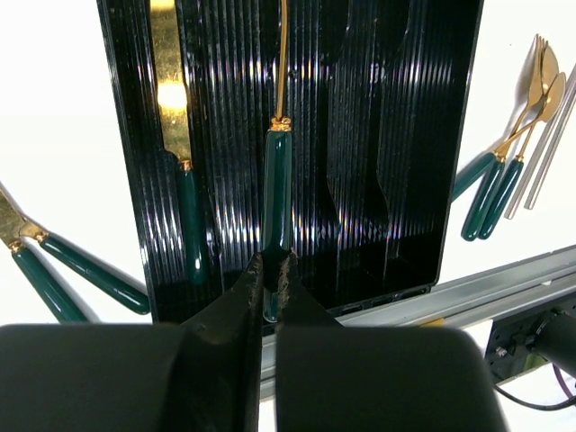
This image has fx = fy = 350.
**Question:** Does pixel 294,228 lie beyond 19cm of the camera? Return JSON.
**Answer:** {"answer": true}

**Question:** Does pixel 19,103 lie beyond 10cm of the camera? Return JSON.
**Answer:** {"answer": true}

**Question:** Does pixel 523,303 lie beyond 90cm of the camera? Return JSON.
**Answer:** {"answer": false}

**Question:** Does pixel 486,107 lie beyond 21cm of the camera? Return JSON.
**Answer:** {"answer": true}

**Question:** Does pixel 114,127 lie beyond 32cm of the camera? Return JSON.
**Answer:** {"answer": false}

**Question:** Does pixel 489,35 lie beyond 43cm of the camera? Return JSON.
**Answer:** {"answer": false}

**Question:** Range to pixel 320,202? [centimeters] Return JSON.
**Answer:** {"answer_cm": 27.2}

